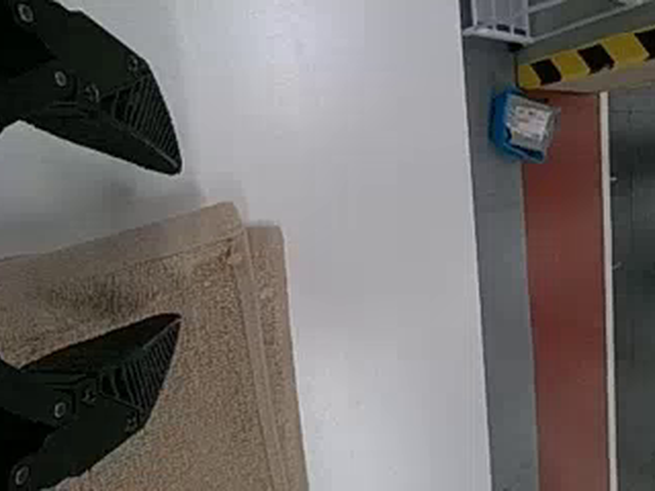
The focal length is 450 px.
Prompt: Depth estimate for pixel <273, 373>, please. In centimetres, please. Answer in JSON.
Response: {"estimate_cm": 24.9}

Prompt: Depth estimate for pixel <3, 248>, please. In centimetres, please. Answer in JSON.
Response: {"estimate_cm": 18.4}

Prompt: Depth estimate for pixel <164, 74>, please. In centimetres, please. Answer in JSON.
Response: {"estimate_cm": 21.5}

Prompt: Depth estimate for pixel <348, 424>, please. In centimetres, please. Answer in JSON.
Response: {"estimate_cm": 29.3}

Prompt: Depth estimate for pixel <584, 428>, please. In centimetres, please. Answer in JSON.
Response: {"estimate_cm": 239.9}

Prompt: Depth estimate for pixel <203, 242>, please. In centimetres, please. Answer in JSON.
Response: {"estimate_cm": 22.1}

